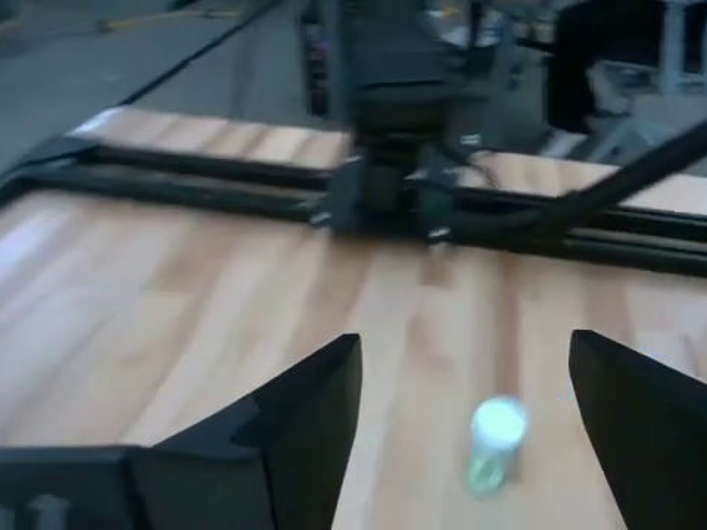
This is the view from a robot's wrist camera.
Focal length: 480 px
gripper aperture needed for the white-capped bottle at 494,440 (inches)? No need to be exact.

1 in.

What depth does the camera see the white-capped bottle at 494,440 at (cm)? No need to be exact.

24 cm.

